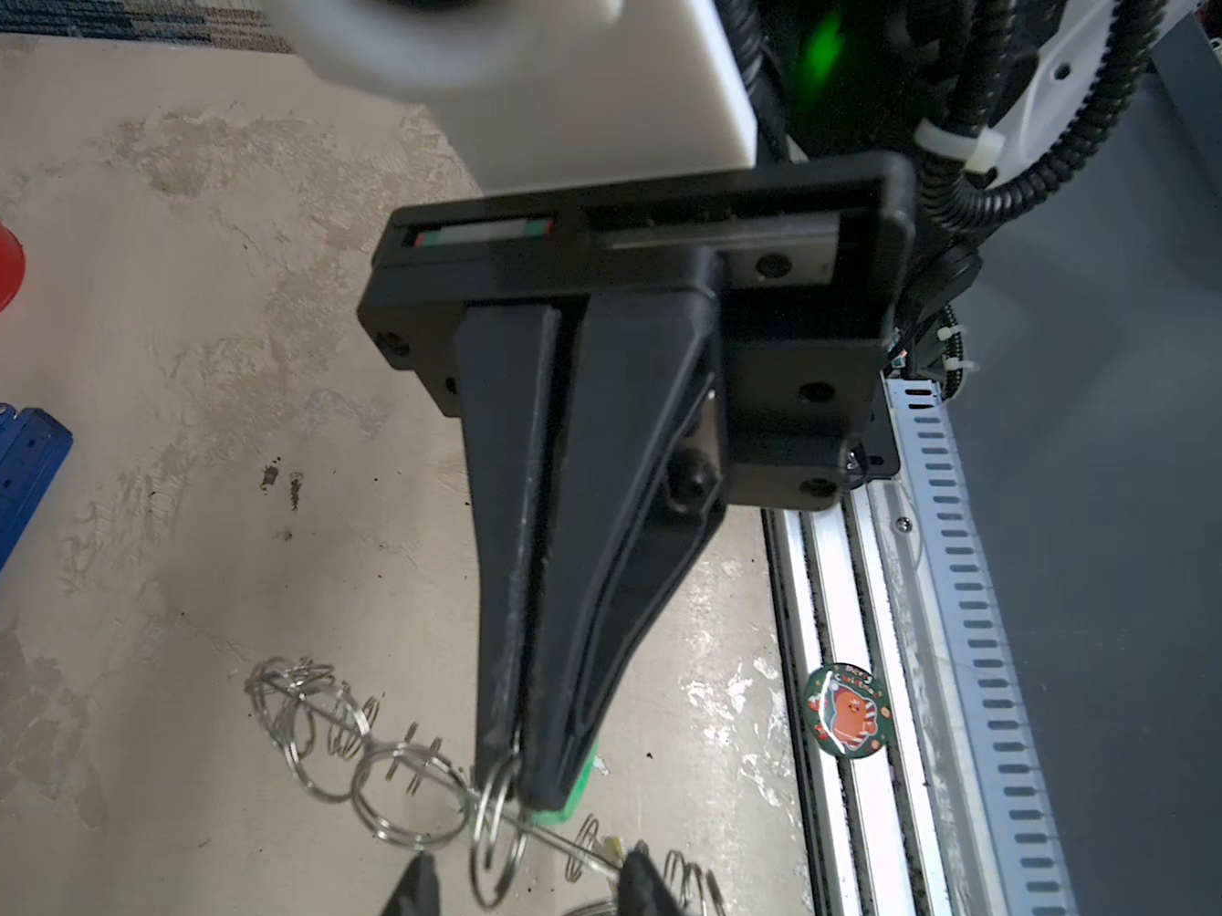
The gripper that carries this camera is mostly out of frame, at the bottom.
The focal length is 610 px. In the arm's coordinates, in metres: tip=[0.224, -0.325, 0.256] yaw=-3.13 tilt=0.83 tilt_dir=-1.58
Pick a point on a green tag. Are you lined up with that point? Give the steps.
Green tag: at (851, 723)
Going straight down, the gripper lands at: (513, 810)
Gap right in the picture ≈ 0.190 m
Gap up in the picture ≈ 0.039 m
Picture right, in the arm's axes = (cos(yaw), sin(yaw)) = (cos(-3.13), sin(-3.13)) = (-1.000, -0.012)
Picture up, in the arm's axes = (-sin(yaw), cos(yaw)) = (0.012, -1.000)
Move = gap right × picture right + gap up × picture up = 0.190 × (-1.000, -0.012) + 0.039 × (0.012, -1.000) = (-0.190, -0.041) m
New position = tip + move = (0.224, -0.325) + (-0.190, -0.041) = (0.034, -0.366) m
Length of the move = √((-0.190)² + (-0.041)²) = 0.194 m
Lined up (within 0.02 m)? 0.194 ≥ 0.02, so no
